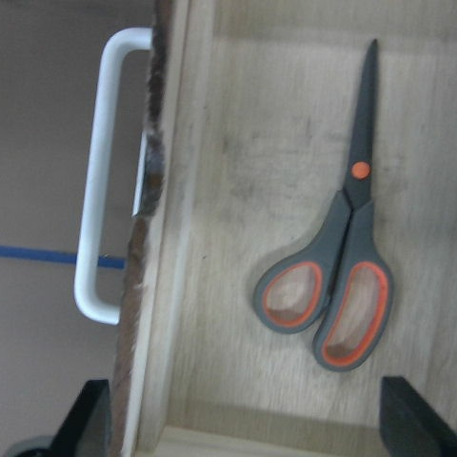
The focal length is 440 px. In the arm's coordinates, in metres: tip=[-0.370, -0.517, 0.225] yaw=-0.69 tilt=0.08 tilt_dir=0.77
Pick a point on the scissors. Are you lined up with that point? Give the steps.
Scissors: at (337, 276)
Where the gripper would land: (226, 317)
Error right in the image ≈ 0.066 m
Error up in the image ≈ 0.027 m
Image right, in the arm's axes = (cos(yaw), sin(yaw)) = (cos(-0.69), sin(-0.69)) = (0.771, -0.637)
Image up, in the arm's axes = (-sin(yaw), cos(yaw)) = (0.637, 0.771)
Move = error right × image right + error up × image up = 0.066 × (0.771, -0.637) + 0.027 × (0.637, 0.771) = (0.068, -0.021) m
Target = tip + move = (-0.370, -0.517) + (0.068, -0.021) = (-0.302, -0.538) m
Distance to move = √(0.068² + (-0.021)²) = 0.071 m
Lined up (within 0.02 m)? 0.071 ≥ 0.02, so no
